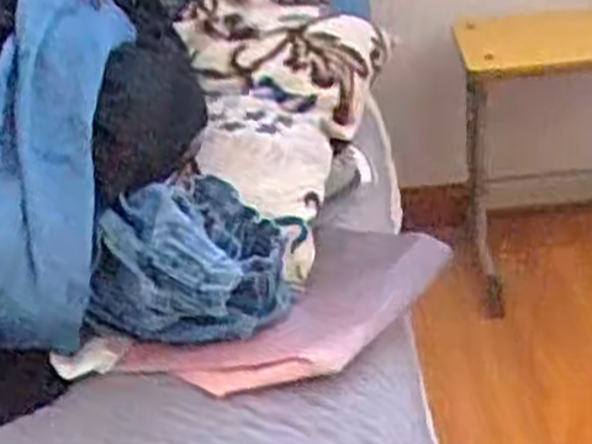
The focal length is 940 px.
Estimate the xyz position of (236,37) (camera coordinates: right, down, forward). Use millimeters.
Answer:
(-61, -189, 983)

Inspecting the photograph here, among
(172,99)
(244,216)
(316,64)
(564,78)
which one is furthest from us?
(564,78)

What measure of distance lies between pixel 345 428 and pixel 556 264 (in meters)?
0.919

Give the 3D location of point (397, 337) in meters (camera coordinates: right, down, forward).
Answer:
(0.083, 0.094, 0.764)

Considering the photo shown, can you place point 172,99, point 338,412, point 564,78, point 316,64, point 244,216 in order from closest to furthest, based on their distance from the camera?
1. point 338,412
2. point 244,216
3. point 172,99
4. point 316,64
5. point 564,78

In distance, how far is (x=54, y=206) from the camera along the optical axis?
2.144ft

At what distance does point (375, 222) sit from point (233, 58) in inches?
8.64

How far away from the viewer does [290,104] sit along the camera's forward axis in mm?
902

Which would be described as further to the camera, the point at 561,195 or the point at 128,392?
the point at 561,195

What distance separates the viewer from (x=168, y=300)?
648 millimetres

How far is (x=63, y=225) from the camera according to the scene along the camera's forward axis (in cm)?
65.0

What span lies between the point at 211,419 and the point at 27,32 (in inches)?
14.04

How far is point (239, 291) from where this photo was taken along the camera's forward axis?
0.680 meters

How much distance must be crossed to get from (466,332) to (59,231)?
0.874 meters

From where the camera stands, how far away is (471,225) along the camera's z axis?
5.452 feet

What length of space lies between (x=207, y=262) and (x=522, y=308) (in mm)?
901

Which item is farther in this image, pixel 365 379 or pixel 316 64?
pixel 316 64

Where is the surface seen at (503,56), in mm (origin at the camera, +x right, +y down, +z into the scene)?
(279, -223, 1266)

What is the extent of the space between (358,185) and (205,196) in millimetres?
279

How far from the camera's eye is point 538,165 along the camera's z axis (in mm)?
1725

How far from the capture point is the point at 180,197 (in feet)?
2.297

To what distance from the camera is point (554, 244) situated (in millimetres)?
1470
